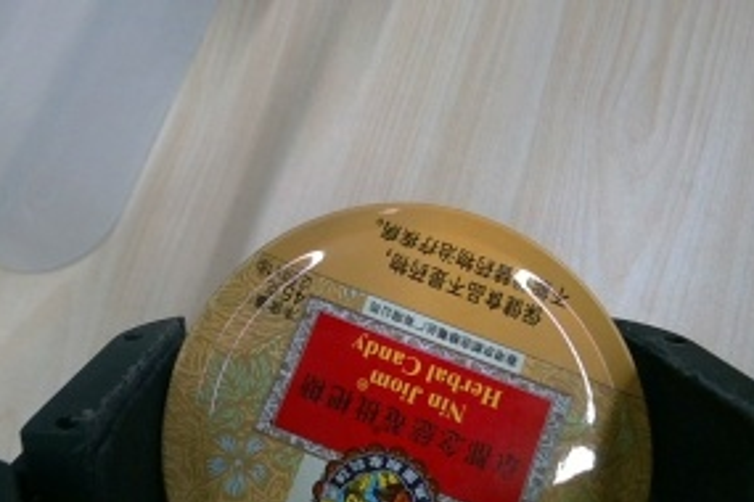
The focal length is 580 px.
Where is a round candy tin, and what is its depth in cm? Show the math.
Position in the image: (408, 455)
Endpoints: (165, 418), (644, 418)
Size in pixels = 644 - 165 = 479 px
Physical size: about 6.6 cm
Depth = focal length * physical size / size in pixels = 580 * 6.6 / 479 = 8.0 cm
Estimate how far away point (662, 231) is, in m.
0.188
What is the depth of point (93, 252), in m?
0.187
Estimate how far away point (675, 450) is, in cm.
8.1
